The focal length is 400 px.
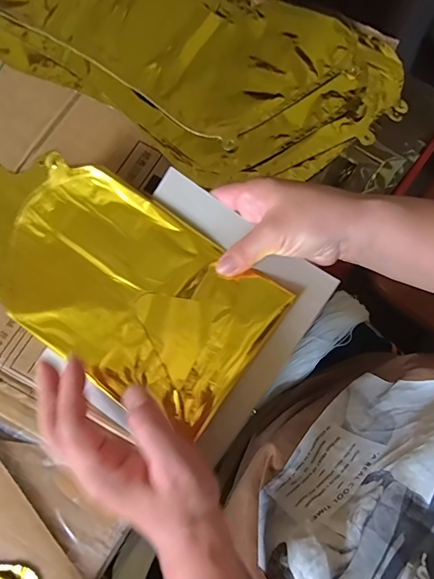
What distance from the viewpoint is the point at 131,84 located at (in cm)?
41.2

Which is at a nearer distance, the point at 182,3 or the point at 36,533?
the point at 36,533

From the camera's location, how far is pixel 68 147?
391 mm

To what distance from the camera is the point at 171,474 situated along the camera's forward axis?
0.703 ft

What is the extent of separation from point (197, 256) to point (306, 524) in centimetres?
21.6

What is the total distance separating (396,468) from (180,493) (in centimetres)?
13.1

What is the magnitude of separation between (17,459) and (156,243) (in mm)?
200

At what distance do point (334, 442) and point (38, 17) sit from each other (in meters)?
0.513

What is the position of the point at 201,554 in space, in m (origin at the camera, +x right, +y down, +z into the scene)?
(-0.009, 0.162, 0.227)

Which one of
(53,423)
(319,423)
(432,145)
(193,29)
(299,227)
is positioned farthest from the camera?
(432,145)

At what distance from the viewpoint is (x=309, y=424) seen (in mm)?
372

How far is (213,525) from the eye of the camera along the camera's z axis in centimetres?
23.5

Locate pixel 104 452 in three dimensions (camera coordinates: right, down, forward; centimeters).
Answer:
(-6.5, 9.6, 22.5)

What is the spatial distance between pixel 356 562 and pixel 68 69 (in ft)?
1.564

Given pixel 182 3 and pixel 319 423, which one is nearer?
pixel 319 423

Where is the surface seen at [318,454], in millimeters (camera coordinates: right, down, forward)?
(91, 148, 336)

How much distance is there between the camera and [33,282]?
1.104 ft

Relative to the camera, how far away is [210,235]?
1.084 feet

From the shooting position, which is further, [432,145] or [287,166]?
[432,145]

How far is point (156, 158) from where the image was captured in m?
0.389

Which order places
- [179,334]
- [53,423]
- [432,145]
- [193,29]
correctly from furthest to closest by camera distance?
[432,145]
[193,29]
[179,334]
[53,423]

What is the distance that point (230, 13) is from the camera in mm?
443

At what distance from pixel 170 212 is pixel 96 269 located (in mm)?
76
